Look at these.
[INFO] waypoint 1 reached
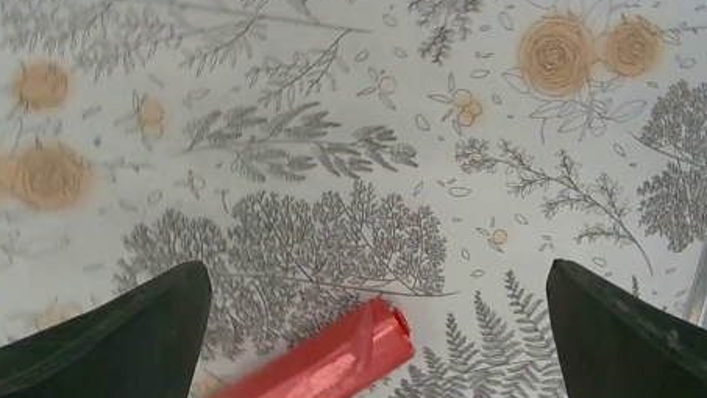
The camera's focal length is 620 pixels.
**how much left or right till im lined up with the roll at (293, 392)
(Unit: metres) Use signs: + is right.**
-0.039

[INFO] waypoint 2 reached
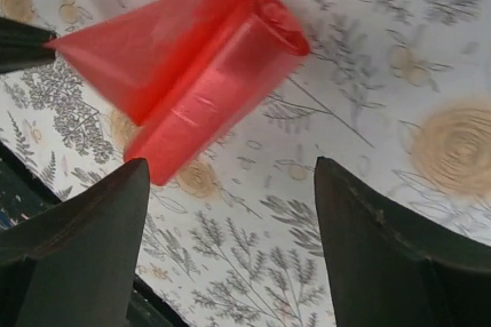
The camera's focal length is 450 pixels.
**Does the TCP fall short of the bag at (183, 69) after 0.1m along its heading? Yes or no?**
no

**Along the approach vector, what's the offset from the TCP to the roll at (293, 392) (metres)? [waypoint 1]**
0.029

